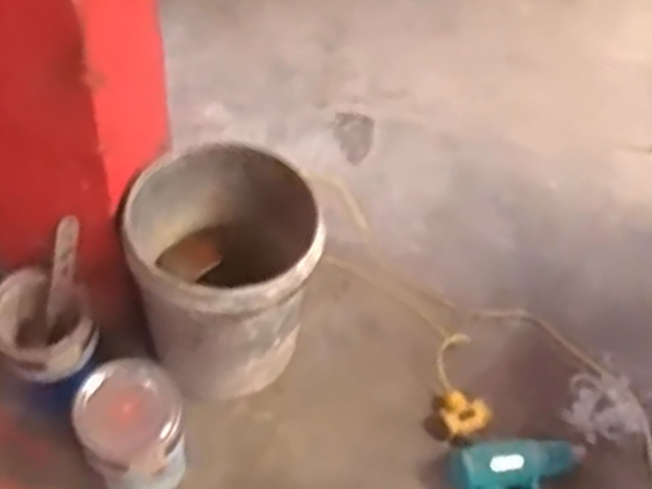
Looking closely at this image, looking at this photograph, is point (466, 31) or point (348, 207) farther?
point (466, 31)

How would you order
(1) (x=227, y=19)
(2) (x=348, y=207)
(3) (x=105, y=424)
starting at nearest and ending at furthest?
(3) (x=105, y=424), (2) (x=348, y=207), (1) (x=227, y=19)

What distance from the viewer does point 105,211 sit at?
4.599 ft

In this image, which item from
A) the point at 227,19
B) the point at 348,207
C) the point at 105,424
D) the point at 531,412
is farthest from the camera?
the point at 227,19

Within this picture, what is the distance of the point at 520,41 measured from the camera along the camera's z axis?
2184 millimetres

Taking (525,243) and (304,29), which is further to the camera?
(304,29)

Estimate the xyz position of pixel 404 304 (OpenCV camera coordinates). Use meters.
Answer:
(0.147, 0.113, 1.732)

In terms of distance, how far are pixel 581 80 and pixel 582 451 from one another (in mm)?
915

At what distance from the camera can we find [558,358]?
1671 millimetres

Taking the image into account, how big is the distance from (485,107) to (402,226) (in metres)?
0.399

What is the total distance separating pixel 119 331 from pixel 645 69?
135.8 centimetres

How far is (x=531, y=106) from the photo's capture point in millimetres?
2054

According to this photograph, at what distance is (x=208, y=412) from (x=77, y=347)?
9.83 inches

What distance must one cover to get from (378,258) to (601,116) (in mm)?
655

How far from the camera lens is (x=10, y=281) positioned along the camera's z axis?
58.89 inches

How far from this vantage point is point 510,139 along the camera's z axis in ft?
6.535

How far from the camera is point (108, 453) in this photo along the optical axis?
139.1 cm

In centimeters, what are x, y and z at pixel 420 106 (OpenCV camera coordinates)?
(20.6, -30.2, 201.9)

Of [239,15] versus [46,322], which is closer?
[46,322]

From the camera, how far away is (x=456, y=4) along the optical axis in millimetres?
2239

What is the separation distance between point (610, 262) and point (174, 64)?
3.289 ft

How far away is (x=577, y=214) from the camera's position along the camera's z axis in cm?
187.3

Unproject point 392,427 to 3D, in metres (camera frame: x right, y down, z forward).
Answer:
(0.114, 0.316, 1.599)
